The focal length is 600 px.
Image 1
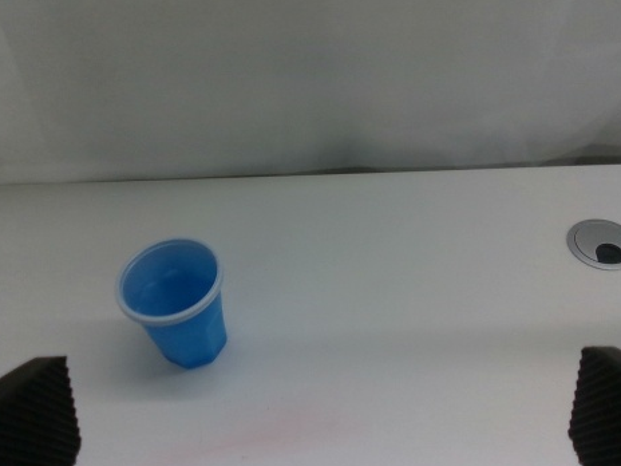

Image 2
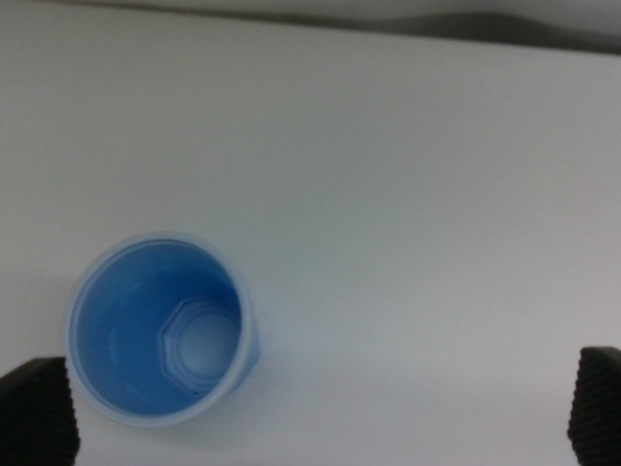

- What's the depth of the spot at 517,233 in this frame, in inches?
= 12.0
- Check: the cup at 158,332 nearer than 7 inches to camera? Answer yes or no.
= No
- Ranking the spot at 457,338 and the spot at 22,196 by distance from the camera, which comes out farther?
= spot at 22,196
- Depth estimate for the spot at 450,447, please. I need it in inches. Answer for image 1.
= 15.6
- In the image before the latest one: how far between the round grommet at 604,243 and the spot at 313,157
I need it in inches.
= 10.7
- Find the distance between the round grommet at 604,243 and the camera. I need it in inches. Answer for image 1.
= 20.1
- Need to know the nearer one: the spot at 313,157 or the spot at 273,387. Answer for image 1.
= spot at 273,387
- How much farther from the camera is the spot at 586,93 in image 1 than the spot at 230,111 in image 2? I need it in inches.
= 9.2
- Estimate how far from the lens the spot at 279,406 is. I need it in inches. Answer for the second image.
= 11.5
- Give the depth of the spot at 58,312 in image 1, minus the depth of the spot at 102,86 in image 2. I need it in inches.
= 5.6
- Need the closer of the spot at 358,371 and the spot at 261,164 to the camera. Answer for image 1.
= spot at 358,371
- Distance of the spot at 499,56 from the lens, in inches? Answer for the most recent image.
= 13.1
